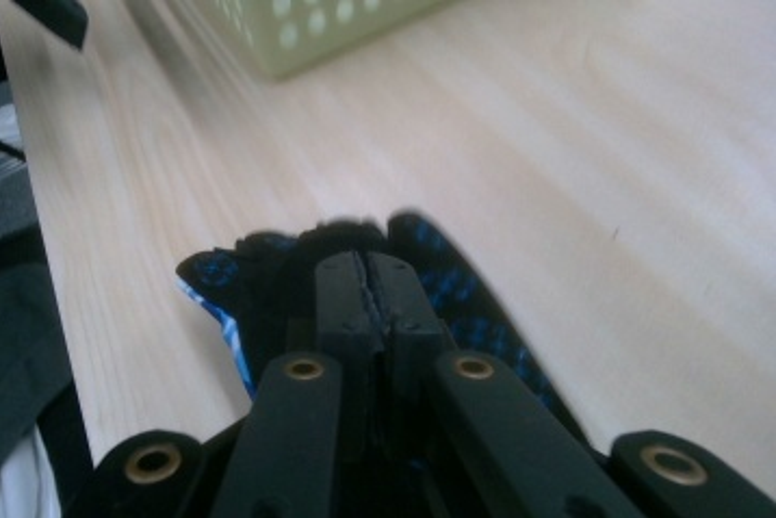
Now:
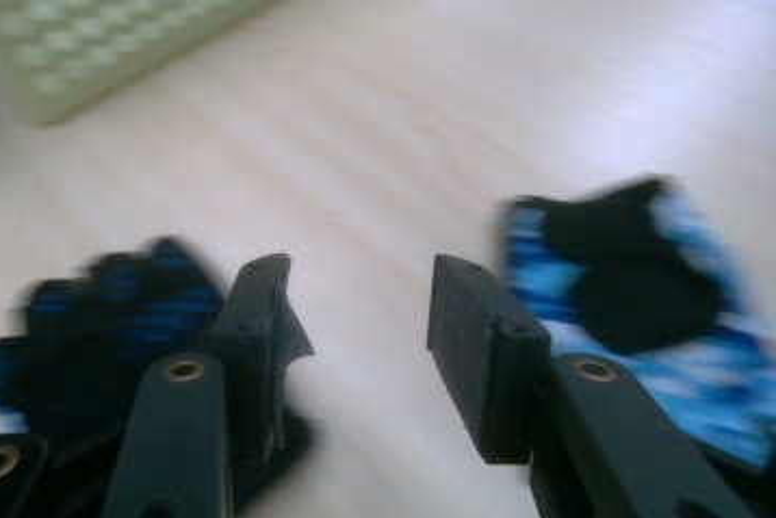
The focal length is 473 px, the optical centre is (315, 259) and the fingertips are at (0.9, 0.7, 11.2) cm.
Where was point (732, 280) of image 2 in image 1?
out of view
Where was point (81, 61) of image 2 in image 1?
[324, 15]
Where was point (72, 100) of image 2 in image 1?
[304, 56]
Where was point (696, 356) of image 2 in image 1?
out of view
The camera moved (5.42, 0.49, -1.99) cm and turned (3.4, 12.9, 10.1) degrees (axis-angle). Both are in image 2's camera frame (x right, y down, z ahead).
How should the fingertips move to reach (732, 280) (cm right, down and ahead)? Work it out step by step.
In image 1: out of view, so can't triangulate
Estimated depth ≈ 16.7 cm
Right of the camera ≈ 14.9 cm
Down from the camera ≈ 0.7 cm
Offset = (right, down, depth) − fingertips = (14.9, 0.7, 16.7) − (0.9, 0.7, 11.2) = (14.0, 0.0, 5.5) cm
Between the fingers? no
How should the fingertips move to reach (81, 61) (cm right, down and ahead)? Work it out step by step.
In image 1: (324, 15)
Lens distortion: small
With the camera's turn undone = (324, 15) rotated by (-3.4, -12.9, -10.1) degrees = (177, 54)
Disparity in x = 177 − 81 = 96 px
Pixels from centre = 177 − 315 = -138 px
Depth = (focal length × move right − pixels from centre × move ahead) / disparity = (473 × 5.42 − (-138) × (-1.99)) / 96 = (2563.66 − 274.62) / 96 = 2289.04 / 96 = 23.8 cm
Right of the camera ≈ -11.9 cm
Down from the camera ≈ -10.1 cm
Offset = (right, down, depth) − fingertips = (-11.9, -10.1, 23.8) − (0.9, 0.7, 11.2) = (-12.8, -10.8, 12.6) cm
Between the fingers? no
